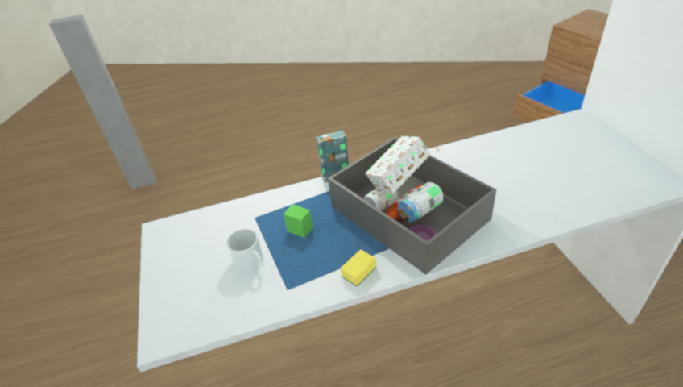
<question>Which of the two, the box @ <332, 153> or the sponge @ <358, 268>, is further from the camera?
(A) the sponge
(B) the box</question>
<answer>(B)</answer>
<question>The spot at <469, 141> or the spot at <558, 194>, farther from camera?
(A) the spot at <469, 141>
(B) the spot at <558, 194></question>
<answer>(A)</answer>
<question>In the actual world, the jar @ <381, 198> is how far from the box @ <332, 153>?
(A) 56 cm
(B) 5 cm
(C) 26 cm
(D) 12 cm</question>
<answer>(C)</answer>
